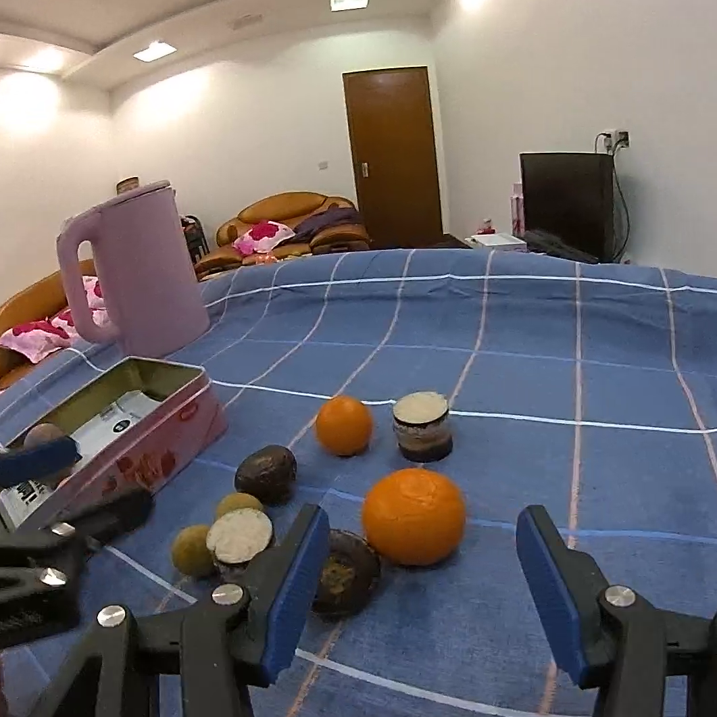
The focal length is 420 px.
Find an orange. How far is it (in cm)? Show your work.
Pixel: (413, 512)
Endpoints: (361, 516), (465, 516)
Apparent size = 465 - 361 = 104 px
Real size ≈ 4.6 cm
Depth = focal length · real size / apparent size = 420 · 4.6 / 104 = 18.6 cm
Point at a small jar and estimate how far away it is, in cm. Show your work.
Pixel: (421, 414)
Endpoints: (394, 430), (449, 424)
Apparent size = √((449 - 394)² + (430 - 424)²) = 55 px
Real size ≈ 3.1 cm
Depth = focal length · real size / apparent size = 420 · 3.1 / 55 = 23.7 cm
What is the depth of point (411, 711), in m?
0.122
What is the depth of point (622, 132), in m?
1.230
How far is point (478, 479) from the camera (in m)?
0.227
